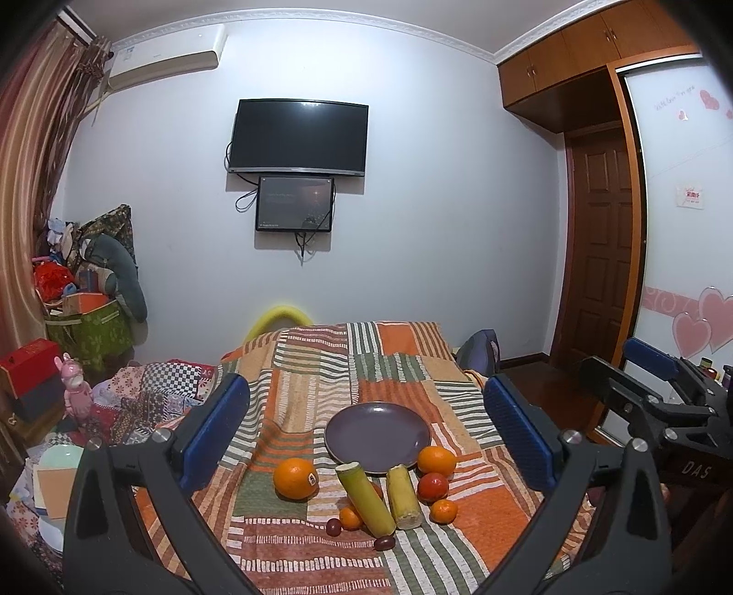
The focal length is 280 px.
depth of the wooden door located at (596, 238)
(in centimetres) 157.1 cm
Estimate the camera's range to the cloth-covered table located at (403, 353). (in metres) 0.813 m
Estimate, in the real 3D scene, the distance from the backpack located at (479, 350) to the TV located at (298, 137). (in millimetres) 1601 mm
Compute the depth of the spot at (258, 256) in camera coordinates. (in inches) 56.0 in
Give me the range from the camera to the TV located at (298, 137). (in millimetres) 1277 mm
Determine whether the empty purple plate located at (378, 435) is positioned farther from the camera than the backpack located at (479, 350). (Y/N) N
